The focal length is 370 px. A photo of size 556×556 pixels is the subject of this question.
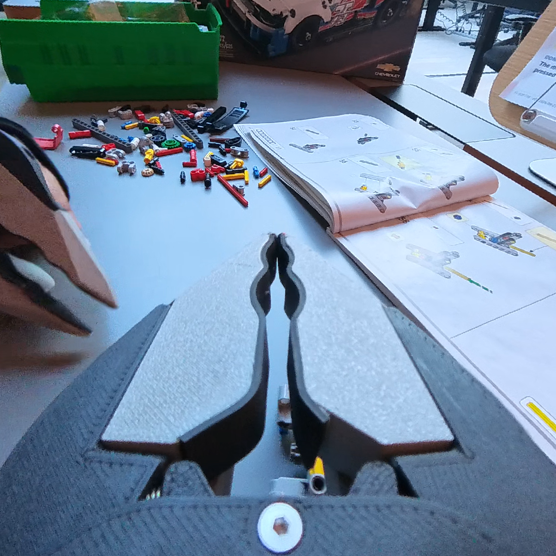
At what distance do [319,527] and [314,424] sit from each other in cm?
2.2

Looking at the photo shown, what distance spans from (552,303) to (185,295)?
0.923ft

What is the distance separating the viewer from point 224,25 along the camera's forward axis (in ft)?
2.353

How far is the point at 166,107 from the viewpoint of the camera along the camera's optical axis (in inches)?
20.88

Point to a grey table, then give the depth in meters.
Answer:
(147,236), 0.315 meters

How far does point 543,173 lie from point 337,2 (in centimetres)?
47.3

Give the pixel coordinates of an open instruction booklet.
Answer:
(483, 260)

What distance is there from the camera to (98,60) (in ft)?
1.676

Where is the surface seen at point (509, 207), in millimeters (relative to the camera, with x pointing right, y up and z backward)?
(229, 70, -365)

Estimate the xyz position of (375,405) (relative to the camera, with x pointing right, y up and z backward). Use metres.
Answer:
(0.019, -0.024, -0.071)

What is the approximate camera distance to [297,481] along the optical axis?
0.537 feet

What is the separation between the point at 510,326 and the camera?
0.251m

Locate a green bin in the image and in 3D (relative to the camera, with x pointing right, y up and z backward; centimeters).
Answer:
[109,59], at (-23.4, 30.4, -51.2)

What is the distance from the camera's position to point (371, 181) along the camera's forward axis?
358 millimetres

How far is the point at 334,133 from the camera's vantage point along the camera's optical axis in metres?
0.488

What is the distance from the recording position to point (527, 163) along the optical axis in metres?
0.458

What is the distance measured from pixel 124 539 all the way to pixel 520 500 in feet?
0.189
